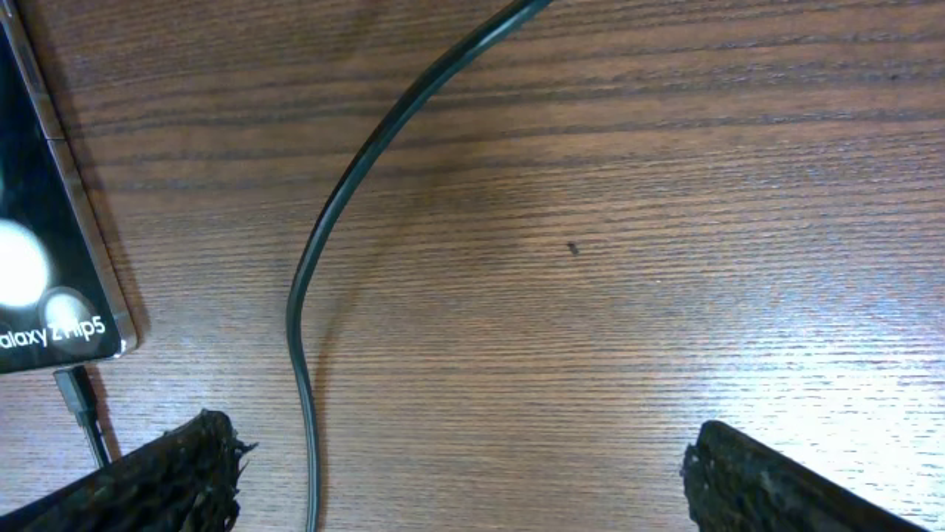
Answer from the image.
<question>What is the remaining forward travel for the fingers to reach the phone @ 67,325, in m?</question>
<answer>0.090</answer>
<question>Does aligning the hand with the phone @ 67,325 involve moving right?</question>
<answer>nope</answer>
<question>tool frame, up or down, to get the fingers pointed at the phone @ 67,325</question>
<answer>down</answer>
